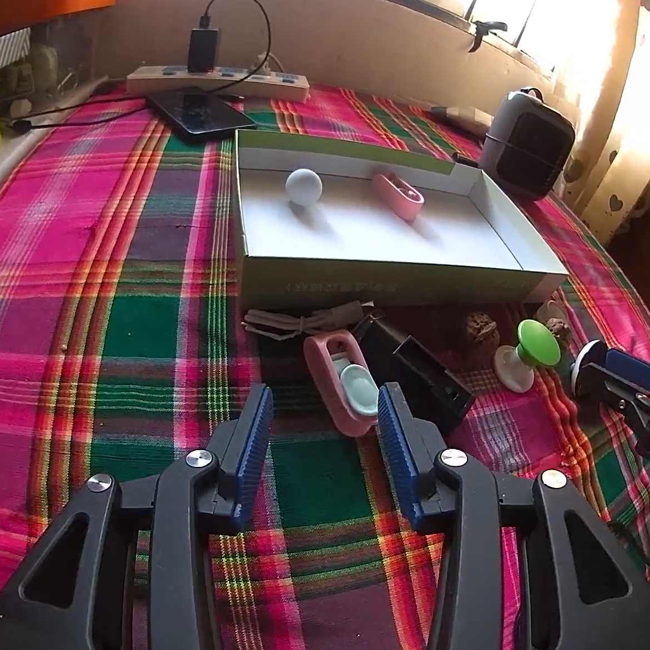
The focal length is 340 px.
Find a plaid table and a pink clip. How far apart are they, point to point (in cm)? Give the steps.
Plaid table: pixel (47, 317), depth ≈ 13.4 cm
Pink clip: pixel (338, 384), depth ≈ 13.4 cm
Gap across the image ≈ 15.1 cm
Depth gap = 13.4 - 13.4 = 0.0 cm
Distance = √(gap across the image² + depth gap²) = √(15.1² + 0.0²) = 15.1 cm
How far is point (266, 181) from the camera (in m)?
0.25
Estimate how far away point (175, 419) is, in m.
0.13
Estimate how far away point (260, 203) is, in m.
0.23
